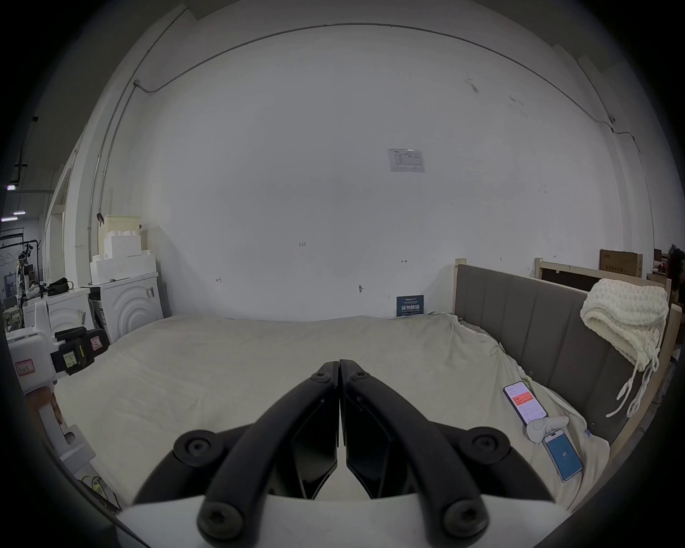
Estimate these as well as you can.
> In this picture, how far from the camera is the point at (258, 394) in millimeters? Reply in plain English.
516 millimetres, roughly.
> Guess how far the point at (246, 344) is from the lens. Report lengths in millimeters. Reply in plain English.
About 855 millimetres.
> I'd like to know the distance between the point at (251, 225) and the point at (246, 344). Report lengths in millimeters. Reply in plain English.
Straight line: 744 millimetres.
